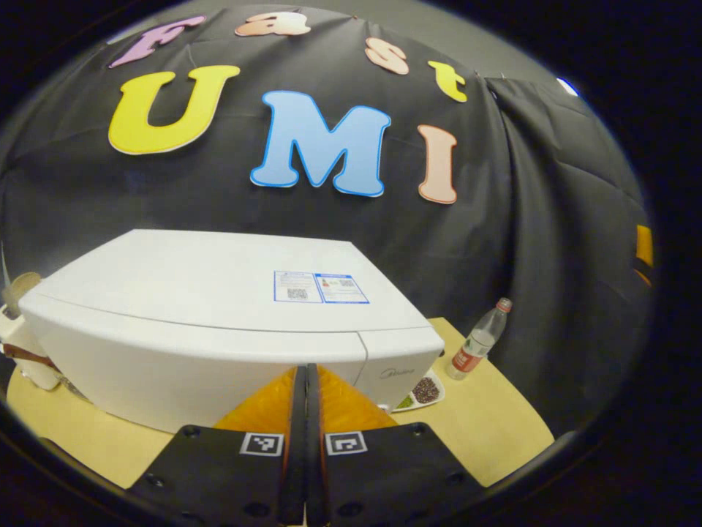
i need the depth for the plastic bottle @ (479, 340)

I'd estimate 16.6 inches.

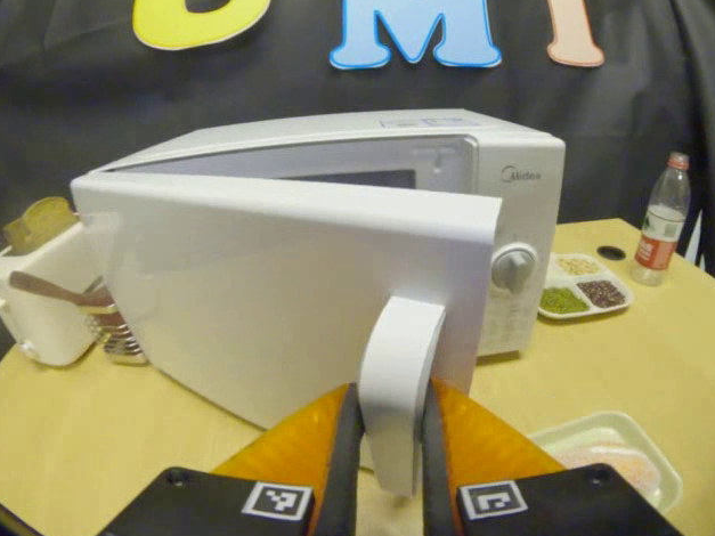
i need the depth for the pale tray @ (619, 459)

I'd estimate 9.0 inches.

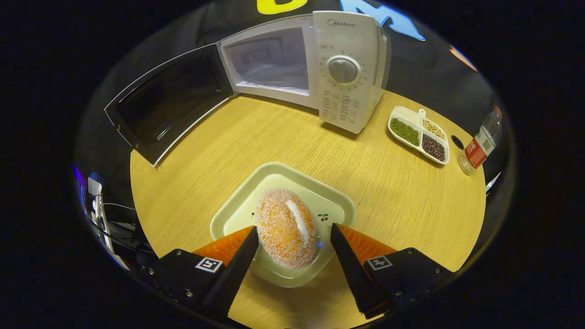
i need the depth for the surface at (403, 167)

I'd estimate 7.3 inches.

